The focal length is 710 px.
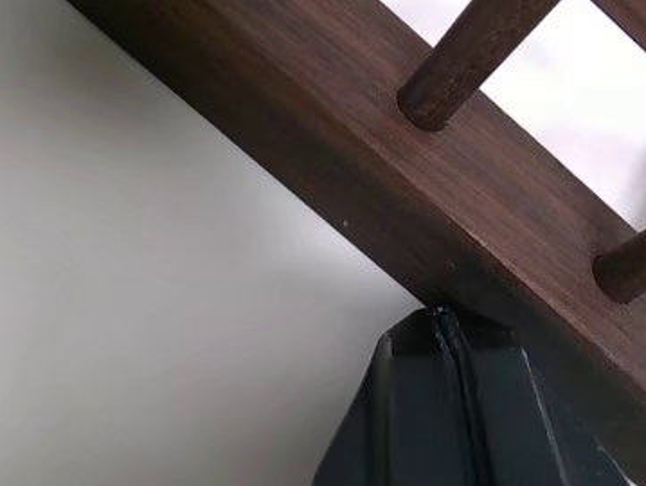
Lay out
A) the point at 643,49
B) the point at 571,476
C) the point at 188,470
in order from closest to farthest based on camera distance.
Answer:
the point at 571,476, the point at 188,470, the point at 643,49

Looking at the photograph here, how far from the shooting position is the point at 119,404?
0.285 feet

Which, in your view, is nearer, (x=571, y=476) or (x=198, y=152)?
(x=571, y=476)

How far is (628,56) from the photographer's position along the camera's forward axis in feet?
0.542

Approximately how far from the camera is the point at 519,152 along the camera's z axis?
0.094 m

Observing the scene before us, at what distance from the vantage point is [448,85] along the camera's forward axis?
0.275 ft

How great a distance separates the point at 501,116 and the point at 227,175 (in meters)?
0.039

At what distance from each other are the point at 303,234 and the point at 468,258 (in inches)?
1.01

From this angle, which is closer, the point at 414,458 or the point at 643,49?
the point at 414,458

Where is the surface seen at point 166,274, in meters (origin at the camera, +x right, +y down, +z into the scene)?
(-0.020, 0.004, 0.094)

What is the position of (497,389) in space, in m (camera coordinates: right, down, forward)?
(0.019, 0.016, 0.074)

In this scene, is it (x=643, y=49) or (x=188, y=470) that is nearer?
(x=188, y=470)

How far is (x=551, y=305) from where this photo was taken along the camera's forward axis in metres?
0.085

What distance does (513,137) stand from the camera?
9.4cm

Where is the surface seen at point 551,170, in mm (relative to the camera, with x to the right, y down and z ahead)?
(31, -10, 95)

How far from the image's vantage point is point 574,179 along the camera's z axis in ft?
0.314

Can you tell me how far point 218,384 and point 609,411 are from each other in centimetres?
5.2

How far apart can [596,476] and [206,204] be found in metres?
0.061

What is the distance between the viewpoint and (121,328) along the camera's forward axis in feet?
0.296

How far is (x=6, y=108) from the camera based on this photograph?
0.095 meters

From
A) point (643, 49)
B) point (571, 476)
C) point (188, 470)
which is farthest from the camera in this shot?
point (643, 49)

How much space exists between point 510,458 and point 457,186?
38mm

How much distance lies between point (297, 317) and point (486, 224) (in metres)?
0.029
